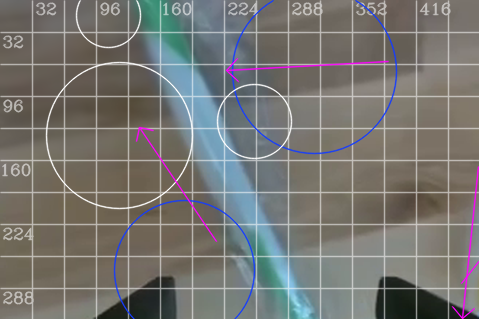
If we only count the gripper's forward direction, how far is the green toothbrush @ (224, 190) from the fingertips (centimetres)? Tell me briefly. About 1.9 cm.
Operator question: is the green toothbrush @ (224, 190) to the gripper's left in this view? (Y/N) Y
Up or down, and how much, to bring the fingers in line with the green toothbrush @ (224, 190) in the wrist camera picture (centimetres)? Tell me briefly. Jog 1.8 cm up.
